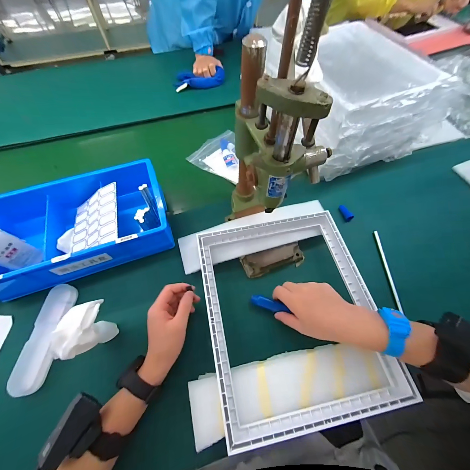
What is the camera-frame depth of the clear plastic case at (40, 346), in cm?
39.9
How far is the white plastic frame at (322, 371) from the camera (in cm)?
39.6
